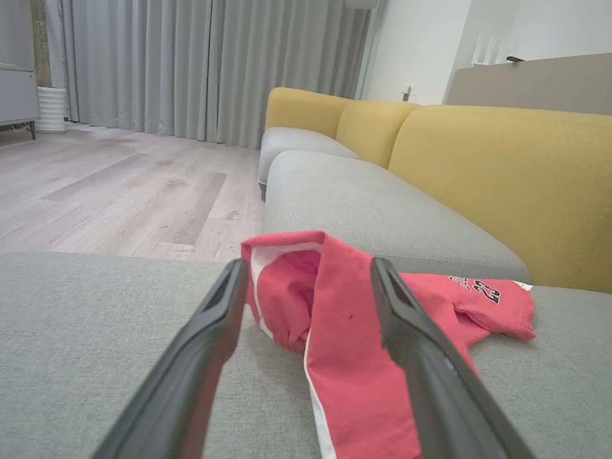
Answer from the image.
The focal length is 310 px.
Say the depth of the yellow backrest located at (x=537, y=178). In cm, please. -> 74.6 centimeters
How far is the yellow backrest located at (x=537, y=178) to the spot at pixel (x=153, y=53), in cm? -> 354.1 centimeters
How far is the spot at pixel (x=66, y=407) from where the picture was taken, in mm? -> 179 millimeters
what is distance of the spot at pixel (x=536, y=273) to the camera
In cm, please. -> 70.1 centimeters
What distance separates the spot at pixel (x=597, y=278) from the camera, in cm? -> 62.9 centimeters
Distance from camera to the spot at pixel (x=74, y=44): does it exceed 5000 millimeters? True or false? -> false
